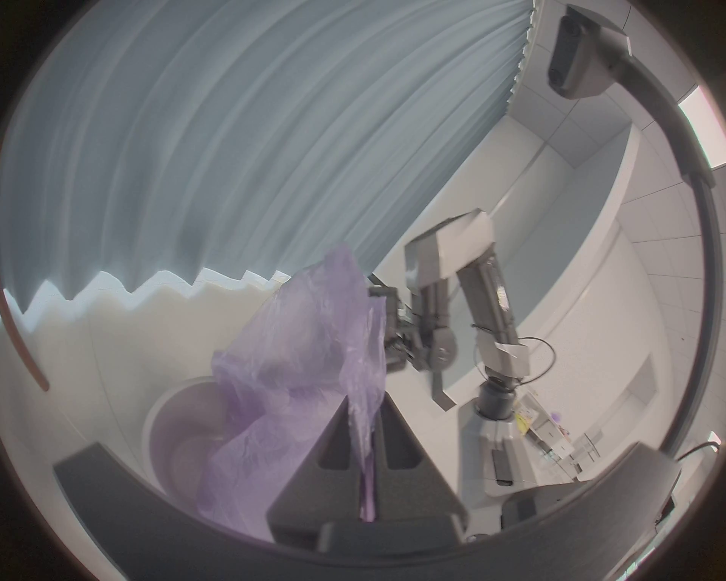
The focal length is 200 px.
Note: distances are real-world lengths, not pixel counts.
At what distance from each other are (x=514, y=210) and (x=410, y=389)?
76.81 inches

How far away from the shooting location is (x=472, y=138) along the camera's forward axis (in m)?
1.376

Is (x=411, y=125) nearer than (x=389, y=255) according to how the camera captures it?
Yes

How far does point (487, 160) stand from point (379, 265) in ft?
5.425

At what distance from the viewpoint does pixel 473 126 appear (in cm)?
120.4

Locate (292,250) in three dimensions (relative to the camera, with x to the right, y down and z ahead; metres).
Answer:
(-0.374, -0.213, 0.993)

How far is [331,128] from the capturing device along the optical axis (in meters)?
0.555

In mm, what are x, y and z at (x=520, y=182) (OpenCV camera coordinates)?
(1616, -1119, 1507)

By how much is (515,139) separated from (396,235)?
1.750 m

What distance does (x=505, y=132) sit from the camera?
1.437 metres

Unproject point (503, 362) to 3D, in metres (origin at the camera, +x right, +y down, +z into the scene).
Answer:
(0.261, 0.133, 0.306)

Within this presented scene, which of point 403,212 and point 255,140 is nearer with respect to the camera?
point 255,140

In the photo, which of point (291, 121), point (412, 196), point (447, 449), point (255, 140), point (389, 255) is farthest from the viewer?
point (389, 255)

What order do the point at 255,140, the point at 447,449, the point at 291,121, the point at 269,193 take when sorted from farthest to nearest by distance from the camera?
the point at 447,449
the point at 269,193
the point at 291,121
the point at 255,140

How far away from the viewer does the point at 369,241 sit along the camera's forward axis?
59.64 inches

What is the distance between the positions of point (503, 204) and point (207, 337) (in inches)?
96.13

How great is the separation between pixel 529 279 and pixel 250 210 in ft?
5.527

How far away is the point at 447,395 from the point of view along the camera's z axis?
1.061m

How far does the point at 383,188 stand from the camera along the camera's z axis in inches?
43.55

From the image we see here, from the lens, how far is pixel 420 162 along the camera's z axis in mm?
1140

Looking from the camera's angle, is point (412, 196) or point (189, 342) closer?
point (189, 342)

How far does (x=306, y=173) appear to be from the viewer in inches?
24.74

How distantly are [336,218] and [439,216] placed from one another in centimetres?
133.1
